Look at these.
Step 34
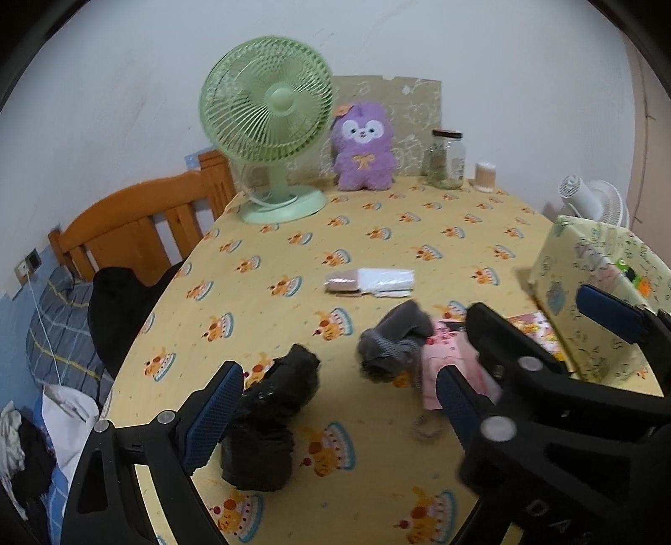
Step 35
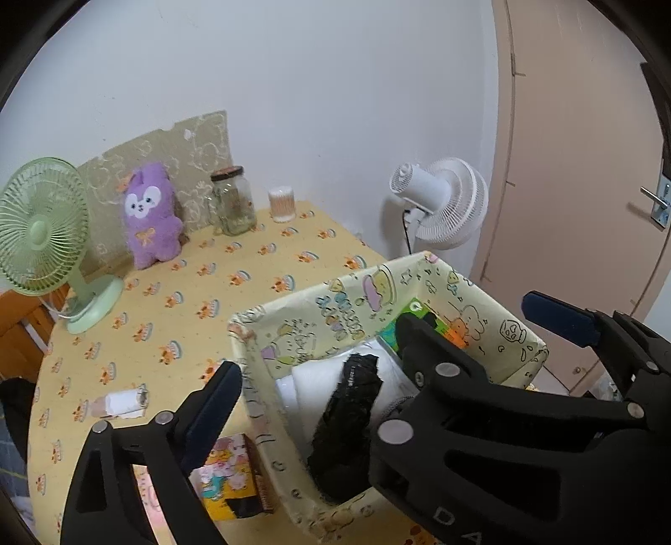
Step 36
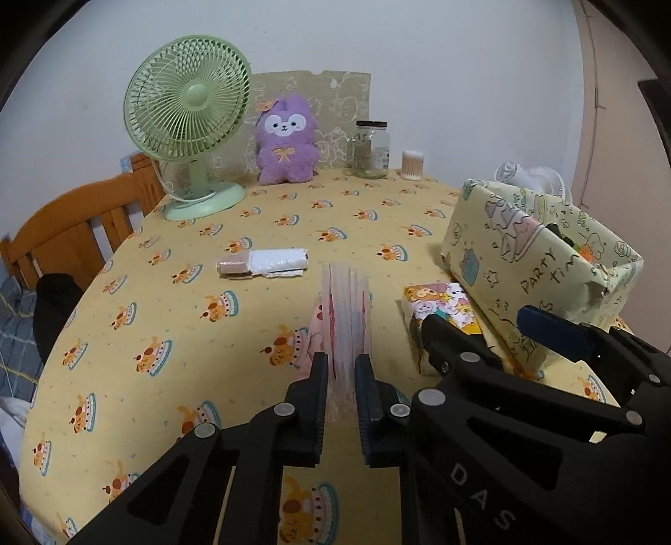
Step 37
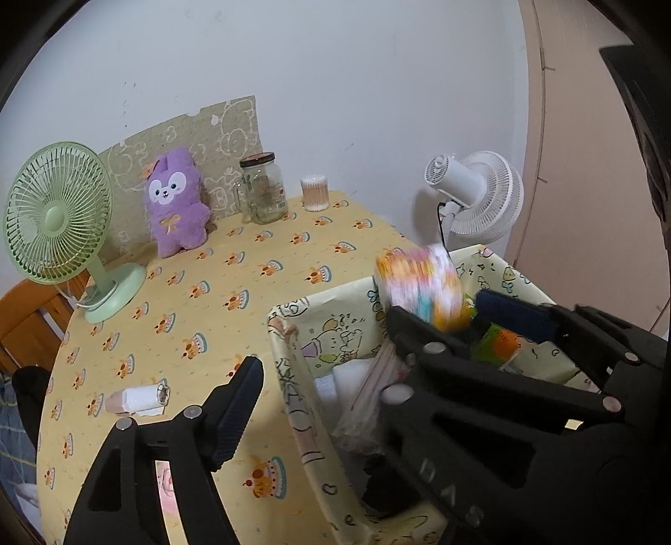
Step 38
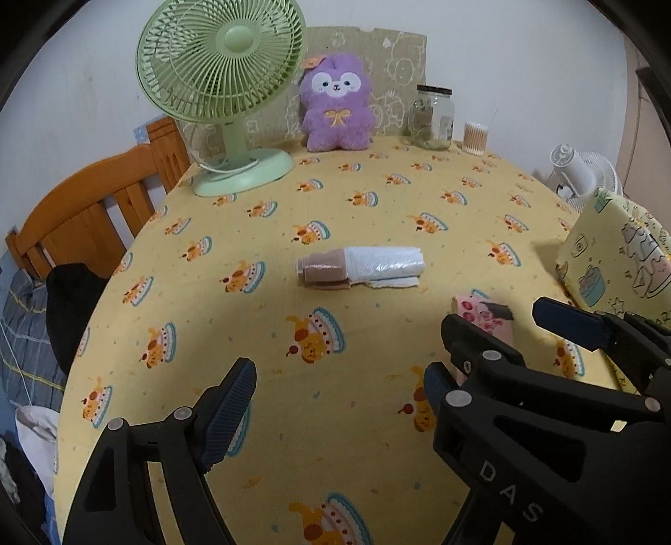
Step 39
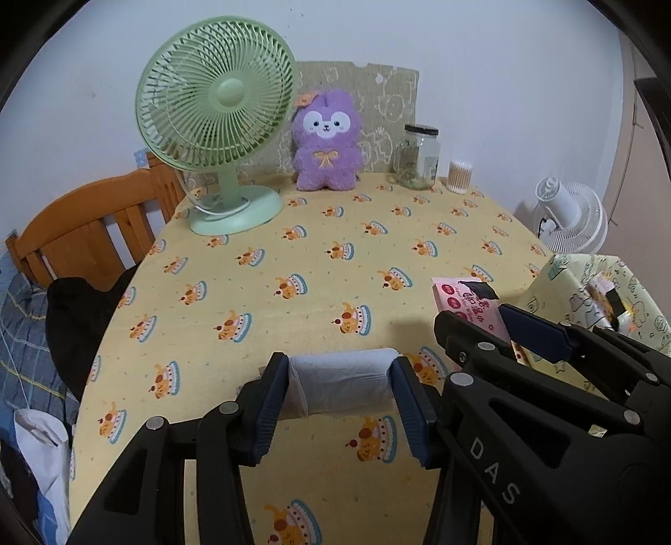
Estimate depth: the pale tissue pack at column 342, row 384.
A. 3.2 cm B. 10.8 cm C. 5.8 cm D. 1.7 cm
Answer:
B
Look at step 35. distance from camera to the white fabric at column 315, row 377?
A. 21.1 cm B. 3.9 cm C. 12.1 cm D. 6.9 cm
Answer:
A
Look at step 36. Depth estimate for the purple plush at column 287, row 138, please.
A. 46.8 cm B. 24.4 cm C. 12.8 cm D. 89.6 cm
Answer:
A
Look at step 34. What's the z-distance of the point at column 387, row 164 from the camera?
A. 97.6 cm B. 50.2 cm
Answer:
B
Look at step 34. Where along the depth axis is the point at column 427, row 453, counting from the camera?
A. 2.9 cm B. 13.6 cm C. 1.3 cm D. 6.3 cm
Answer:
B
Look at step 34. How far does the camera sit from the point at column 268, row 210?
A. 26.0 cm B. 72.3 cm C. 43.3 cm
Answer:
C
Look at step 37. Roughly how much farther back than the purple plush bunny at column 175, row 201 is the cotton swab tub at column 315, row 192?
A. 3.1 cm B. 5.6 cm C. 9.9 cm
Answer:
C
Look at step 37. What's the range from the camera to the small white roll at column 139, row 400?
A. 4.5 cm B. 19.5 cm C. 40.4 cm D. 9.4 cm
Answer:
B
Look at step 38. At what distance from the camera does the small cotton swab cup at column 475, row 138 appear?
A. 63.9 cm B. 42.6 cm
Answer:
B
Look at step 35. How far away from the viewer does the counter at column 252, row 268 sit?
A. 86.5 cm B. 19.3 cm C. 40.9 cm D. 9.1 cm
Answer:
C
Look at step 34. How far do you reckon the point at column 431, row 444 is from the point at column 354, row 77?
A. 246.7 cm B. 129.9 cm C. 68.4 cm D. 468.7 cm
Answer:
C
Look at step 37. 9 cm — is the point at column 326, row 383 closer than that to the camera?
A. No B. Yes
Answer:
A
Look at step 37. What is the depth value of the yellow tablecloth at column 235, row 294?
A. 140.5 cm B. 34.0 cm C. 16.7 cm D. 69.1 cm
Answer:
B
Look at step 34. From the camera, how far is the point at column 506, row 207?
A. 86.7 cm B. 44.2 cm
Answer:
B
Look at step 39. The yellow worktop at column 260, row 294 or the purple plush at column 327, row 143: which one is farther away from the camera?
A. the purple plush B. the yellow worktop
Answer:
A
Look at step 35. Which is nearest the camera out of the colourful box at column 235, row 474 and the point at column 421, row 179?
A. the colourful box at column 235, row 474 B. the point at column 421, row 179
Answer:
A
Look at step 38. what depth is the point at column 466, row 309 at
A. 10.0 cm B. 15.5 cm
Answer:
B
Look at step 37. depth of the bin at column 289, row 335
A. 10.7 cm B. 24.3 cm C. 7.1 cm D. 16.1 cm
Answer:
D
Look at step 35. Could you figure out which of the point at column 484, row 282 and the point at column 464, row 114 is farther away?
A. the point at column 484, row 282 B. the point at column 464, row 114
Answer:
A
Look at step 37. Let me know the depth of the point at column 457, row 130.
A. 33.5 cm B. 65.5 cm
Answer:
B
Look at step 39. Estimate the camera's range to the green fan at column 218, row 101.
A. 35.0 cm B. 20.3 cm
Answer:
B
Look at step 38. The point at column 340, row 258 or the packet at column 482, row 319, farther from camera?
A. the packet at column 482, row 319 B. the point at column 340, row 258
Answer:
B
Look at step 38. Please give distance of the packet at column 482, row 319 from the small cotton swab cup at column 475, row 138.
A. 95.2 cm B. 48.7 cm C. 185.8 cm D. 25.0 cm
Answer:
B
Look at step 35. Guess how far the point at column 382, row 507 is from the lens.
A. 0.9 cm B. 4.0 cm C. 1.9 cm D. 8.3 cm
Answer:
D
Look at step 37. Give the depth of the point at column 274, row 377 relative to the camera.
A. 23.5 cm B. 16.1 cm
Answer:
A
